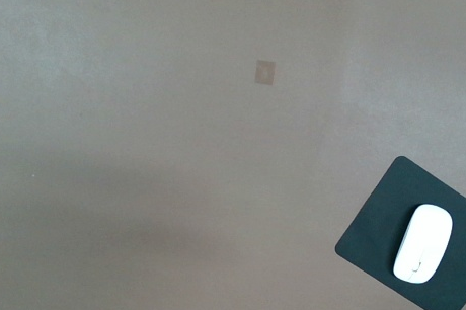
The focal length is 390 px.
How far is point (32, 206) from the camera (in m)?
0.547
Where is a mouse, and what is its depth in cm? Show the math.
Pixel: (426, 236)
Opposite edges: (409, 281), (439, 207)
Size in the image = √((439 - 409)² + (281 - 207)²) = 80 px
True size ≈ 10.9 cm
Depth = focal length · true size / size in the image = 390 · 10.9 / 80 = 53.1 cm
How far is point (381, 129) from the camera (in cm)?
52.7
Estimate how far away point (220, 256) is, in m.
0.556
